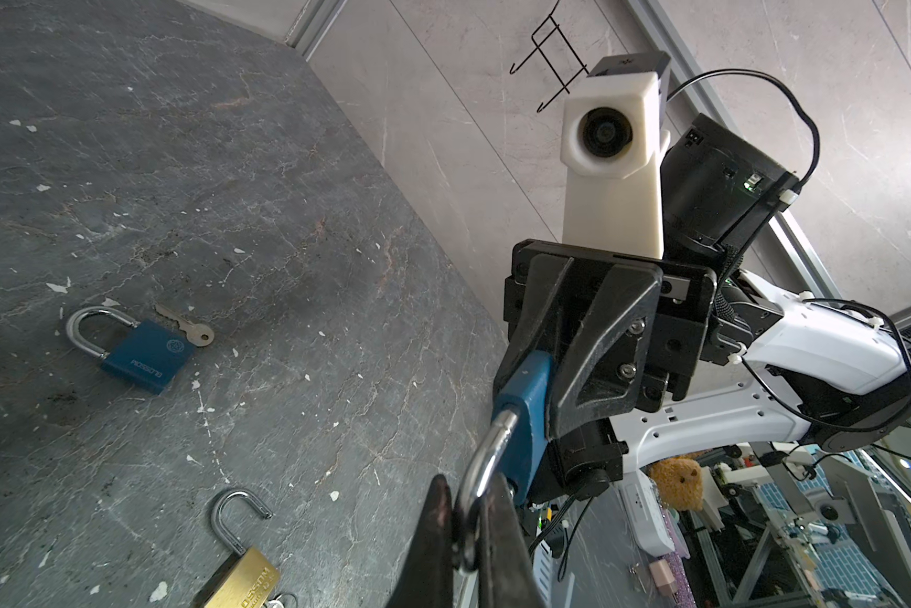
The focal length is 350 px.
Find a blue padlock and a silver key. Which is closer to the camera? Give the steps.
Blue padlock: at (152, 353), depth ≈ 22.8 cm
Silver key: at (198, 331), depth ≈ 26.9 cm
Compare the depths: 22.8 < 26.9
Closer to the camera: blue padlock
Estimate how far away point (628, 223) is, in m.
0.17
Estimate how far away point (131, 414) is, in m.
0.22
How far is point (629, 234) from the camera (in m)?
0.17
